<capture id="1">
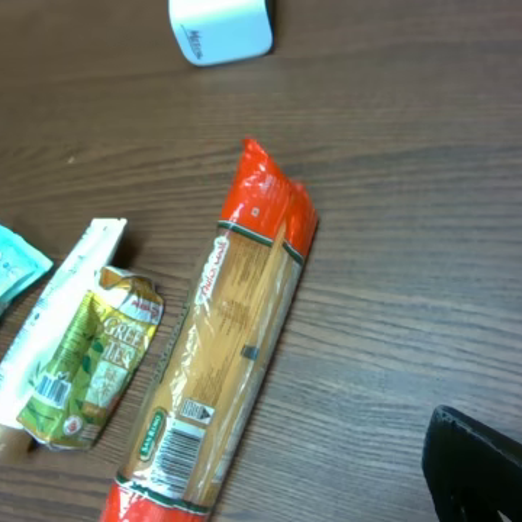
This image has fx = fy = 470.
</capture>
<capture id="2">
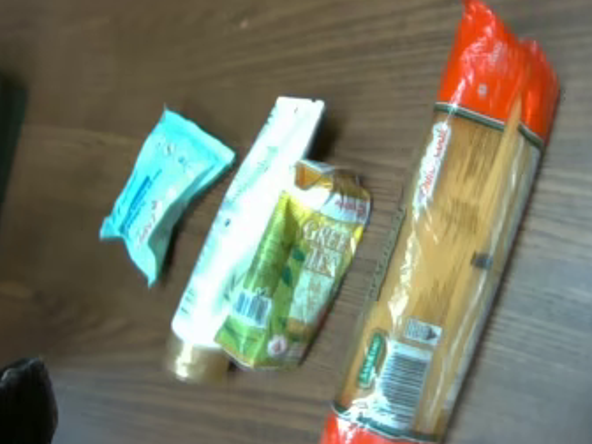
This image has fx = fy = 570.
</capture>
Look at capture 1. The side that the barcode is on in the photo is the left.
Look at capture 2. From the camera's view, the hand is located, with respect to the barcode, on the left.
